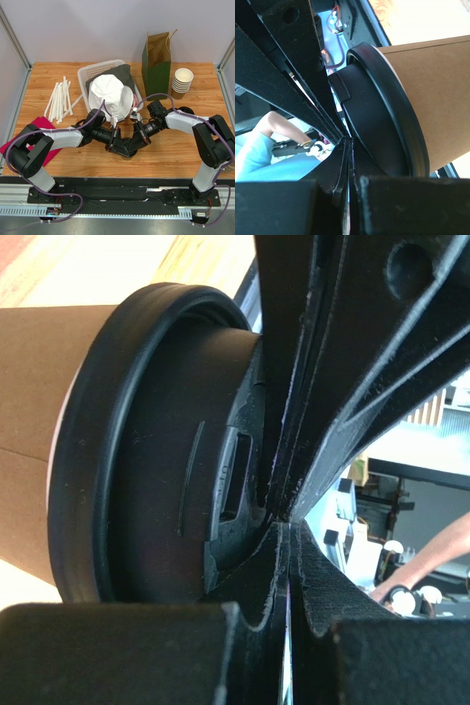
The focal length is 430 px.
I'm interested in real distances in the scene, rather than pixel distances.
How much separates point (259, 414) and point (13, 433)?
51 millimetres

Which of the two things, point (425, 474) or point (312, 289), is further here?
point (425, 474)

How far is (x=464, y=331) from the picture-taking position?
9.8 centimetres

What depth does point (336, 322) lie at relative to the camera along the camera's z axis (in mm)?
80

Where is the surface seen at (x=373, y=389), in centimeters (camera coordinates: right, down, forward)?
(3.5, -2.0, 10.2)

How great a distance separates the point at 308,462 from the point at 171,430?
0.121ft

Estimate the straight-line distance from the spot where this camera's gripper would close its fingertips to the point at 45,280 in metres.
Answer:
0.13

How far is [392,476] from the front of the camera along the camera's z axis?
14.525 ft

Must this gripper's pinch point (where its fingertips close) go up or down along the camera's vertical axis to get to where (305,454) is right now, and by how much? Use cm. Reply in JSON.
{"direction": "up", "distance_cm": 2.4}

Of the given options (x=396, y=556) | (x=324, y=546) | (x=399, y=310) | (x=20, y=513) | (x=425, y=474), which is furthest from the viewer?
(x=425, y=474)

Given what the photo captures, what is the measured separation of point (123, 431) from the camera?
3.35 inches

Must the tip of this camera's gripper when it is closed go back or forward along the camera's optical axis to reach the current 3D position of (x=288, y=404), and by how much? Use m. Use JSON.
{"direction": "back", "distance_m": 0.048}

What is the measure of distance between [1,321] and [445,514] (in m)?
4.69

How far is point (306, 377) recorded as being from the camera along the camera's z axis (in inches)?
3.65

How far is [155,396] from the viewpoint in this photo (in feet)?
0.28

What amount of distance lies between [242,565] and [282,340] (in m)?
0.05

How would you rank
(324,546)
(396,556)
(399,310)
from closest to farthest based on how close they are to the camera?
(399,310) → (324,546) → (396,556)

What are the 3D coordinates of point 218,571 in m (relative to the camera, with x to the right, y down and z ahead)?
(-0.003, 0.023, 0.096)

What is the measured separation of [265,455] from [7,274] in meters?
0.12

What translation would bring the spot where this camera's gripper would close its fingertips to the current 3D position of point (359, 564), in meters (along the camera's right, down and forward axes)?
(0.280, 0.204, 0.830)

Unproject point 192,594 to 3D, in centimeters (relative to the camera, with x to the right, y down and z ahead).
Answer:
(-0.8, 2.6, 9.0)

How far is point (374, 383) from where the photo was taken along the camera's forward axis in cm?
10.2

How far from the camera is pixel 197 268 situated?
0.841ft

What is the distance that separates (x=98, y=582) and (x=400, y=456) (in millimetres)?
4552

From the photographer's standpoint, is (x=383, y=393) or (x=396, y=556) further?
(x=396, y=556)

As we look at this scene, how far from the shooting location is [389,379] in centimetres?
10.1

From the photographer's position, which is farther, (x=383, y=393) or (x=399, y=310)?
(x=383, y=393)
